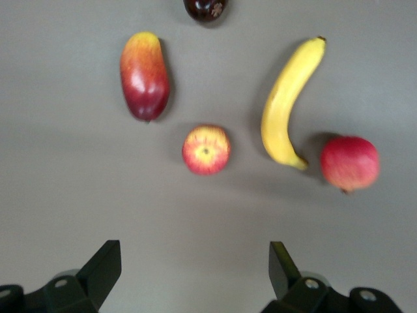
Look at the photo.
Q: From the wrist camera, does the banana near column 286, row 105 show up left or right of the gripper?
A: Right
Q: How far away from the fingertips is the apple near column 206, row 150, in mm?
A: 201 mm
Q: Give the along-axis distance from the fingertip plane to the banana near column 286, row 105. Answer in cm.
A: 20.0 cm
